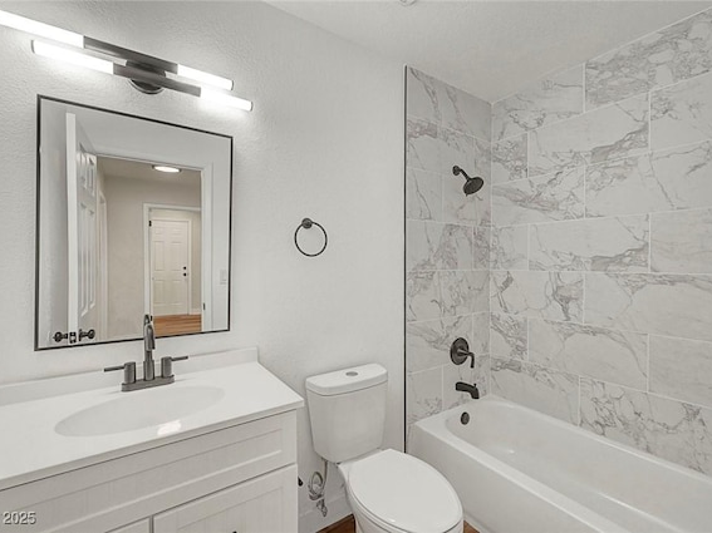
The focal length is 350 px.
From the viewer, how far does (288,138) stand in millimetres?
1657

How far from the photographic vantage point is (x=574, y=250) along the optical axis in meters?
2.01

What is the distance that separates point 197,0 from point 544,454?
290 centimetres

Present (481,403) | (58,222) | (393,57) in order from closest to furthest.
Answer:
(58,222) < (393,57) < (481,403)

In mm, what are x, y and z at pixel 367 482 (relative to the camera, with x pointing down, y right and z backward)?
(877, 49, -1420)

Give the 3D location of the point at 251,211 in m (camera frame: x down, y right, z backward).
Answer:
(-0.24, -0.46, -1.56)

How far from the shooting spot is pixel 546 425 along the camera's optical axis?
6.84ft

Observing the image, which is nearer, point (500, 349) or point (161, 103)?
point (161, 103)

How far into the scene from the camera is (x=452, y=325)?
2.26m

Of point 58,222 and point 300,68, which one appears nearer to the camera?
point 58,222

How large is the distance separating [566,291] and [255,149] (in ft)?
6.22

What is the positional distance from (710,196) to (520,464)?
5.71 feet

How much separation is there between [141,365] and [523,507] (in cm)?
167

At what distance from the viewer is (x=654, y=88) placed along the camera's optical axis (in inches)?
66.5

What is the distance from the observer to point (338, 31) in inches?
69.7

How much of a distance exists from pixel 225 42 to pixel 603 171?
2.00m

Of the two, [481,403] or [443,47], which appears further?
[481,403]

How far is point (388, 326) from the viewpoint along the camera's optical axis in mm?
2003

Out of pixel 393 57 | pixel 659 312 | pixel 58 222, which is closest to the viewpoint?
pixel 58 222

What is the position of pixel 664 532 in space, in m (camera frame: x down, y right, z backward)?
(1.22, 1.41, -1.55)

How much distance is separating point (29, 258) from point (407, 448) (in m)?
1.98

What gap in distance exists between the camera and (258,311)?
62.4 inches

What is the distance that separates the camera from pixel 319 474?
1732 mm
